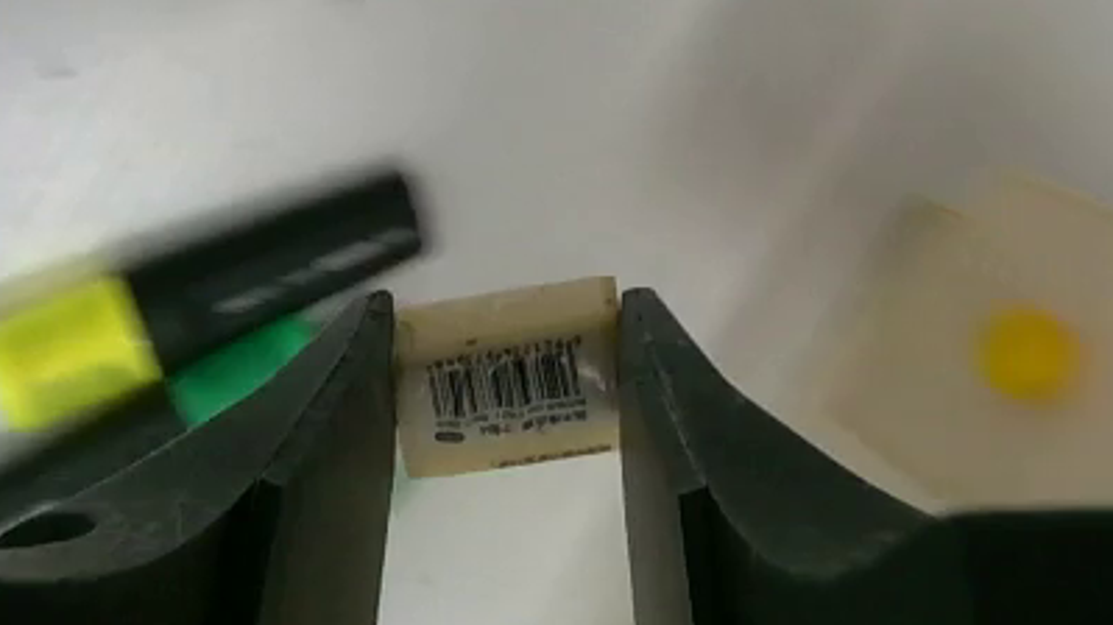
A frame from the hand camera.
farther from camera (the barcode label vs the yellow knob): yellow knob
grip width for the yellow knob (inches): 0.8
